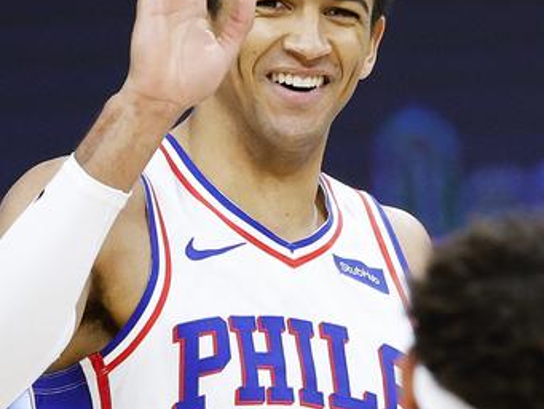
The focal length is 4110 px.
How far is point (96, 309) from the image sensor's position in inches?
258

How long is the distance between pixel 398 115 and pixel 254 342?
217 inches

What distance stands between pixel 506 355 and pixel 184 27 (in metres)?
2.01

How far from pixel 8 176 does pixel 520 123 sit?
1.52 m

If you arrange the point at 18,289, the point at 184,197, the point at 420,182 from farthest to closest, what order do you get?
1. the point at 420,182
2. the point at 184,197
3. the point at 18,289

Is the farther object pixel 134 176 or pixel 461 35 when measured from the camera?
pixel 461 35

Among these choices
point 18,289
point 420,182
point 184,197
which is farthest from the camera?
point 420,182

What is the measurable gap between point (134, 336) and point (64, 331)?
53 cm

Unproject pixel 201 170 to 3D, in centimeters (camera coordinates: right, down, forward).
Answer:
(-12, -6, 711)

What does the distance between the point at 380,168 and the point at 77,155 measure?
236 inches

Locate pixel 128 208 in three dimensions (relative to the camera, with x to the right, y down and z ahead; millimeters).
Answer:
(-235, 7, 6709)

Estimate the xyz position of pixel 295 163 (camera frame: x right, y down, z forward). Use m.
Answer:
(0.04, -0.07, 7.21)

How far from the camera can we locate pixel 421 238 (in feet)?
24.9

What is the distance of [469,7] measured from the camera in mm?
12379

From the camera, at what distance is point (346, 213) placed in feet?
24.3

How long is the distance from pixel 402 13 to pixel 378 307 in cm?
536

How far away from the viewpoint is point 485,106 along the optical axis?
12.2m

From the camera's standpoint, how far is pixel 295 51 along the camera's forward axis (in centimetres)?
695

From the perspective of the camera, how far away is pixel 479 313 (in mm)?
4349

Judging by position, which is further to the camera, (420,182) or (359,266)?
(420,182)

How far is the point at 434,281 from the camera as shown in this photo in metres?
4.46

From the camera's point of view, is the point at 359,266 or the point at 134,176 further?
the point at 359,266

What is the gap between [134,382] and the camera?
21.4 ft
